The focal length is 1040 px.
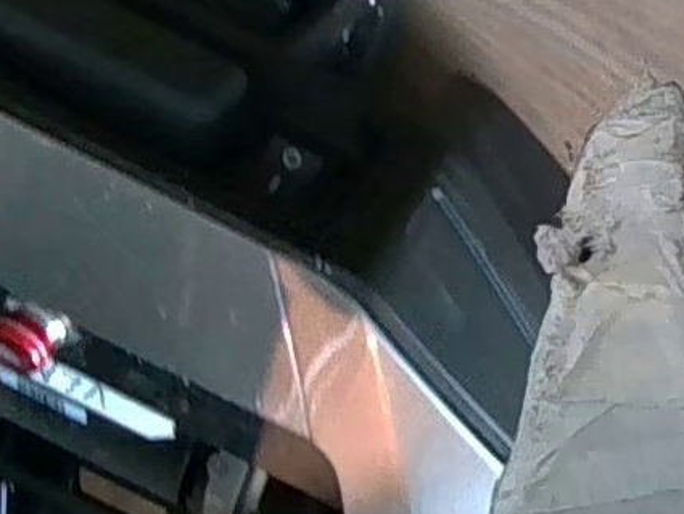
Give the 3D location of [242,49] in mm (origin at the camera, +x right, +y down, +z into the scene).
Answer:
(-34, -76, 392)

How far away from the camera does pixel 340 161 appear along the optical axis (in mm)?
364

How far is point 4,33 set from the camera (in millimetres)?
362

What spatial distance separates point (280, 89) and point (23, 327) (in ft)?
0.44

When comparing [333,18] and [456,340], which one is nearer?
[456,340]

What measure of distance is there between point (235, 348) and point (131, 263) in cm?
4.4

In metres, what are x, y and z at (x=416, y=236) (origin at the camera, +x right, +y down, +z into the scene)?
(0.025, -0.007, 0.347)

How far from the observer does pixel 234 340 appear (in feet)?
1.21

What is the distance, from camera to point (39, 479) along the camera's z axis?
1.890ft

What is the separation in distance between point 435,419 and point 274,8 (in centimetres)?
18.3

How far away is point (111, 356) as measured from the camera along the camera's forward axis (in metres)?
0.43

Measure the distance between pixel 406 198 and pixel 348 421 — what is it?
0.262ft

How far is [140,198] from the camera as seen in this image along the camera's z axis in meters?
0.34

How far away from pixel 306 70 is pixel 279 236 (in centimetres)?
8.8

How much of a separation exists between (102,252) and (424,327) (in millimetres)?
109

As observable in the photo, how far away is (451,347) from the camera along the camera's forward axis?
1.149 feet

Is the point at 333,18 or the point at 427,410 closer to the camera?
the point at 427,410

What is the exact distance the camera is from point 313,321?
34.2 centimetres

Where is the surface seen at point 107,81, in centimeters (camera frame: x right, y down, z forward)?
(-7.2, -5.6, 35.4)

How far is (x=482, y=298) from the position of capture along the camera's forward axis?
0.38 m
